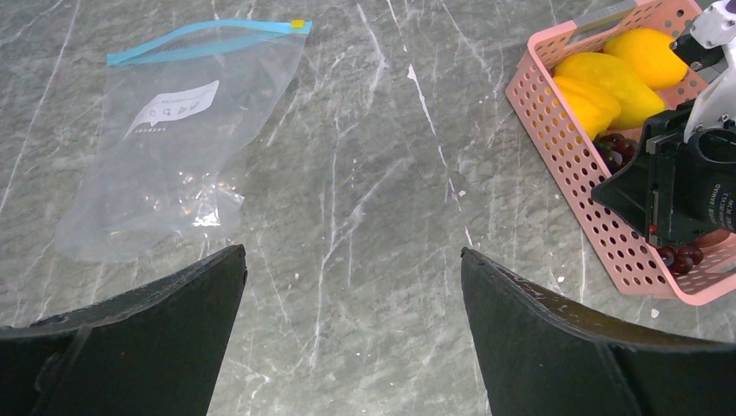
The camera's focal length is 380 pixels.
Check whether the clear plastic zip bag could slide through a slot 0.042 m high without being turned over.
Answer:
no
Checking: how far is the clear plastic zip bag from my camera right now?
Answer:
0.351 m
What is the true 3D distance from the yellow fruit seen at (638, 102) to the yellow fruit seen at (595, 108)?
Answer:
0.062 m
